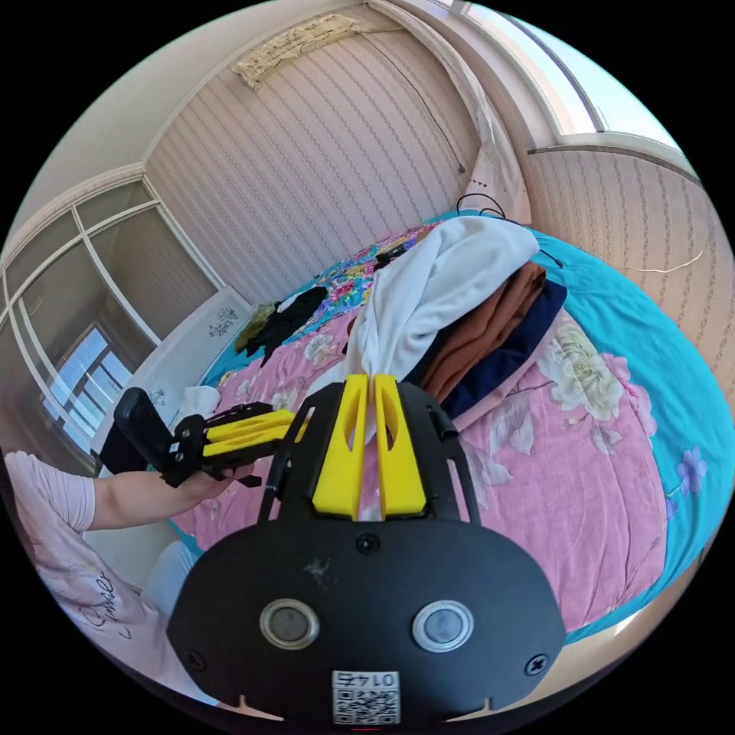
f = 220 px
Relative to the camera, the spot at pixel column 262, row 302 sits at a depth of 83.7 inches.
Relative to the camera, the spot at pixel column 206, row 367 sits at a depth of 63.3 inches.
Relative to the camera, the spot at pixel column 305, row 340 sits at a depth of 35.9 inches.
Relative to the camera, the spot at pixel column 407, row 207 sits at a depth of 55.7 inches.
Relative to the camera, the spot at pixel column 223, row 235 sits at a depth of 62.1 inches.
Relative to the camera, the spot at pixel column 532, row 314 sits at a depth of 10.5 inches.
